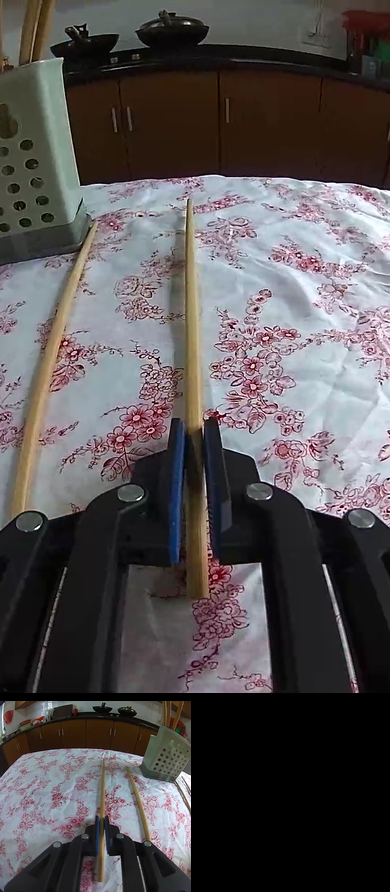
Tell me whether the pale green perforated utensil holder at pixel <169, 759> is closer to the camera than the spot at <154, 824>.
No

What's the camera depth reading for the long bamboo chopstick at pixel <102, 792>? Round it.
About 16 cm

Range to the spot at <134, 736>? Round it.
About 99 cm

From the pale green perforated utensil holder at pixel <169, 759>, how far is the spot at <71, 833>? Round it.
About 26 cm

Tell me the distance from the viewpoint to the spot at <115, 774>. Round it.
About 20 cm

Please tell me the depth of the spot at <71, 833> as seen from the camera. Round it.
About 12 cm

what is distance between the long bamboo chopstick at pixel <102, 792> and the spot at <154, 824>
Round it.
About 11 cm

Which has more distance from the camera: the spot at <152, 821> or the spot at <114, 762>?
The spot at <114, 762>

